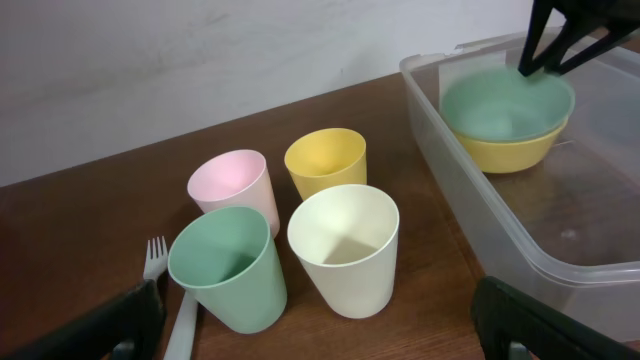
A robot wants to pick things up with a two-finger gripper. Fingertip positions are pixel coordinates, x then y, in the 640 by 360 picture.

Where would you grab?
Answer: [[289, 262], [409, 232]]

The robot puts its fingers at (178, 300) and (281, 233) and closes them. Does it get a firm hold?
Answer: Yes

